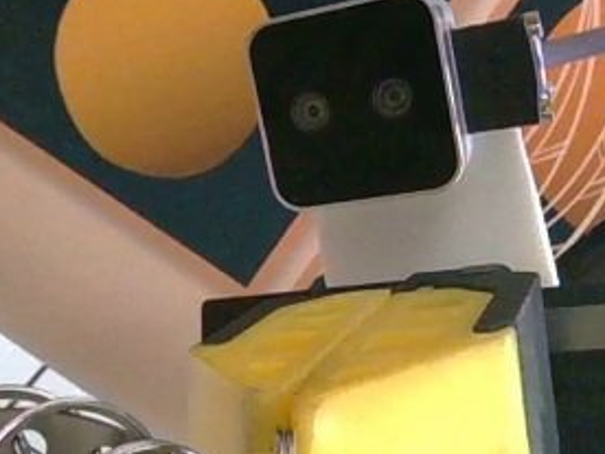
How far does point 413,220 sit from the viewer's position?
7.51 inches

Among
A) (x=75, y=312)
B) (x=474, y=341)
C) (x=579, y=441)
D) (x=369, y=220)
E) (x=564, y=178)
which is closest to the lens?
(x=474, y=341)

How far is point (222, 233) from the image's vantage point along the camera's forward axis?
71.1 cm

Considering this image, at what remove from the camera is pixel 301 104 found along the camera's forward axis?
18.5 centimetres

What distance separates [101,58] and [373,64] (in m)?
0.54

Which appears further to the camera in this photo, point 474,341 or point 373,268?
point 373,268

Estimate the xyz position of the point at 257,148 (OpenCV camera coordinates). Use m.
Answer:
(-0.036, -0.063, 0.690)

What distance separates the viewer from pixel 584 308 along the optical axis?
0.583 feet

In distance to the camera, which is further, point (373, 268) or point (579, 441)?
point (373, 268)

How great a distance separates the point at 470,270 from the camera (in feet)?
0.54

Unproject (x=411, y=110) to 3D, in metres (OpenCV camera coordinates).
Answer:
(0.022, -0.024, 0.181)

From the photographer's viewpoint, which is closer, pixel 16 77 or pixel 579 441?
pixel 579 441

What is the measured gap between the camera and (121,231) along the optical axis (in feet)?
2.34

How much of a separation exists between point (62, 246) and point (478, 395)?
0.65 metres

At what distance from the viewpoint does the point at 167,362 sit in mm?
734

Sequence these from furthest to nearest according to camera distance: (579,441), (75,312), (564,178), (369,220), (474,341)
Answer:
(75,312) → (564,178) → (369,220) → (579,441) → (474,341)

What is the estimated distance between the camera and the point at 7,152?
704 millimetres

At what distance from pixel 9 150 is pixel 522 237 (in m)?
0.59

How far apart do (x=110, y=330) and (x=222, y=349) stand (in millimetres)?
624

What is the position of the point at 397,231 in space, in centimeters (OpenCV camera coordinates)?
(2.1, 0.1, 19.2)

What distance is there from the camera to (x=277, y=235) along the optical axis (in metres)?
0.71

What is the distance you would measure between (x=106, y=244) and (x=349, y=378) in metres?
0.63

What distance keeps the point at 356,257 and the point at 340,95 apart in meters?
0.04
